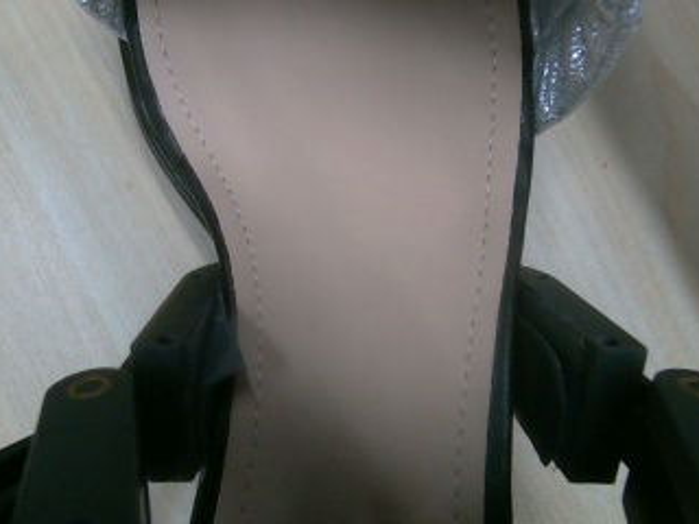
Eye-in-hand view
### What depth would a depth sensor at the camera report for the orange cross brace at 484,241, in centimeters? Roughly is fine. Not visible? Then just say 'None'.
None

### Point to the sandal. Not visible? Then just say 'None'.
370,206

